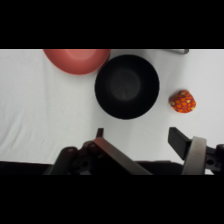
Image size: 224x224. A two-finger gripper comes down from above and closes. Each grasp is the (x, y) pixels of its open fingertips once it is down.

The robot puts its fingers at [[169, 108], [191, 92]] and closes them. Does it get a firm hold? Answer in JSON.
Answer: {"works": true}

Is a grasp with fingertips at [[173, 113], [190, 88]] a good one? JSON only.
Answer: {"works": true}

